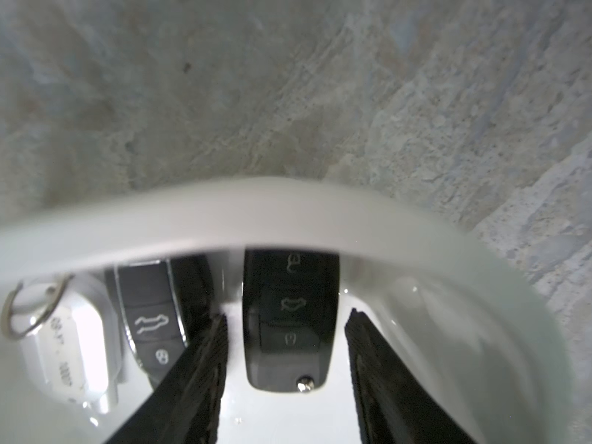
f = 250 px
* **pixel (193, 379) range from camera:** 65 mm
* **d(pixel (563, 99), pixel (34, 172)):** 194 mm
* **spatial distance pixel (134, 336) to pixel (323, 44):** 106 mm
